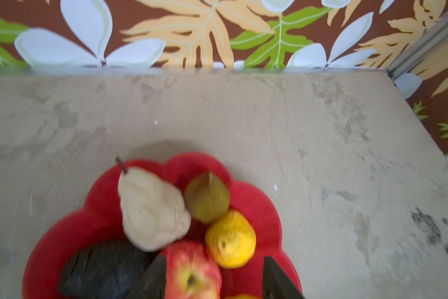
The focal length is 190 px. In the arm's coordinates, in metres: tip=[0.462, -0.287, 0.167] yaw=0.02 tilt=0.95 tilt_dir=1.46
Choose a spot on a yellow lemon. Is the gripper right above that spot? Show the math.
Yellow lemon: pixel (231, 235)
Spot straight below the gripper: (195, 267)
Error right in the picture ~ 0.038 m
Error up in the picture ~ 0.027 m
Picture right, in the arm's axes = (cos(yaw), sin(yaw)) = (cos(0.02), sin(0.02)) = (1.000, 0.020)
Picture up, in the arm's axes = (-sin(yaw), cos(yaw)) = (-0.020, 1.000)
Move = error right * picture right + error up * picture up = 0.038 * (1.000, 0.020) + 0.027 * (-0.020, 1.000) = (0.037, 0.028) m
Goal = tip + move = (0.462, -0.287) + (0.037, 0.028) = (0.499, -0.259) m
Distance to move = sqrt(0.037**2 + 0.028**2) = 0.046 m
Lined up (within 0.02 m)? 0.046 >= 0.02, so no
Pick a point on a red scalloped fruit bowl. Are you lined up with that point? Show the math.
Red scalloped fruit bowl: pixel (94, 224)
Spot straight below the gripper: (195, 267)
Error right in the picture ~ -0.104 m
Error up in the picture ~ 0.037 m
Picture right, in the arm's axes = (cos(yaw), sin(yaw)) = (cos(0.02), sin(0.02)) = (1.000, 0.020)
Picture up, in the arm's axes = (-sin(yaw), cos(yaw)) = (-0.020, 1.000)
Move = error right * picture right + error up * picture up = -0.104 * (1.000, 0.020) + 0.037 * (-0.020, 1.000) = (-0.105, 0.035) m
Goal = tip + move = (0.462, -0.287) + (-0.105, 0.035) = (0.357, -0.252) m
Distance to move = sqrt((-0.105)**2 + 0.035**2) = 0.111 m
Lined up (within 0.02 m)? 0.111 >= 0.02, so no
